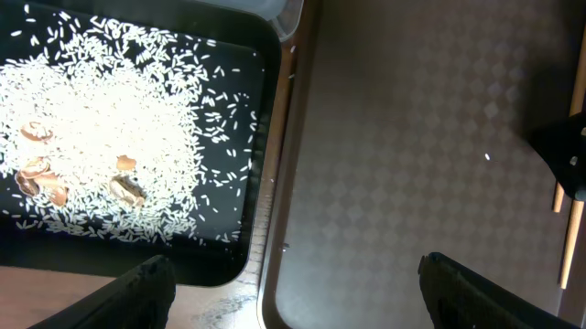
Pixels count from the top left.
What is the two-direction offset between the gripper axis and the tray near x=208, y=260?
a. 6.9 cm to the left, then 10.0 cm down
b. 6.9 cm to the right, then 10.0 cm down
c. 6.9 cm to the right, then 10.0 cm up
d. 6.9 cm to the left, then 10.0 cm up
a
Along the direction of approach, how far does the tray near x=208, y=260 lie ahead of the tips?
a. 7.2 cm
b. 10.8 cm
b
